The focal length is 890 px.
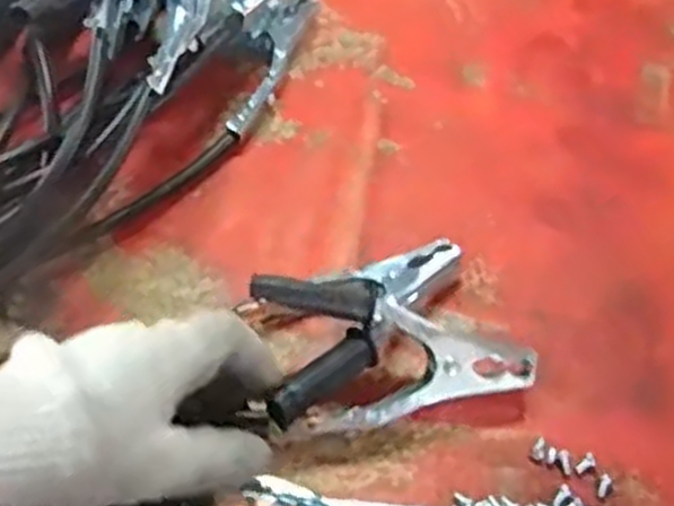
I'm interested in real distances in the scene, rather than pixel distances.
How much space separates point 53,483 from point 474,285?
25.8cm

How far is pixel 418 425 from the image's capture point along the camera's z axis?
18.03 inches

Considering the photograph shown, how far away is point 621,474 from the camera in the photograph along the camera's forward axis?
444 millimetres

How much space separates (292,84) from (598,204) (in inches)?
8.52

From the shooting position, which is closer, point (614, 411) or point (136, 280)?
point (614, 411)

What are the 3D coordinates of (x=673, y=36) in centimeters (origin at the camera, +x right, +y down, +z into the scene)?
(24.8, -15.9, 64.8)

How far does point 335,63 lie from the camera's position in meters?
0.619

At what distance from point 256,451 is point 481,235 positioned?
0.697ft

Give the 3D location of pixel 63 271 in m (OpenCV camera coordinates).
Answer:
(-0.153, 0.010, 0.509)

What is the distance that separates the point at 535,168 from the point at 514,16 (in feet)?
0.480

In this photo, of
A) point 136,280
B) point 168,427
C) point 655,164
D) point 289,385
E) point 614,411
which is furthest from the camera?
point 655,164

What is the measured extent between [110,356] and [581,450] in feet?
0.788

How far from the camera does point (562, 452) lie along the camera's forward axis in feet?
1.461

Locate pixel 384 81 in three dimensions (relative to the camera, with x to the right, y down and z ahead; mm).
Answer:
(32, -116, 606)

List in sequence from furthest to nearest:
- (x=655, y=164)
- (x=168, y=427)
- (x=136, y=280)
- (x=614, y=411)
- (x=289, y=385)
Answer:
(x=655, y=164) > (x=136, y=280) > (x=614, y=411) > (x=289, y=385) > (x=168, y=427)

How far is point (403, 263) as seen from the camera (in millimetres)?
496

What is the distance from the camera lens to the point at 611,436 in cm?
45.5

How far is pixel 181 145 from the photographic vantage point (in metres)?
0.573

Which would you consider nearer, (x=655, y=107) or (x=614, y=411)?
(x=614, y=411)

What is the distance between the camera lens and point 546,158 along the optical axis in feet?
1.904

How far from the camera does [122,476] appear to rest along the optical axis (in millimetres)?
356

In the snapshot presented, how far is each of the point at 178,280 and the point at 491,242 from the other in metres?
0.186

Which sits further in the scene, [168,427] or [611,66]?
[611,66]
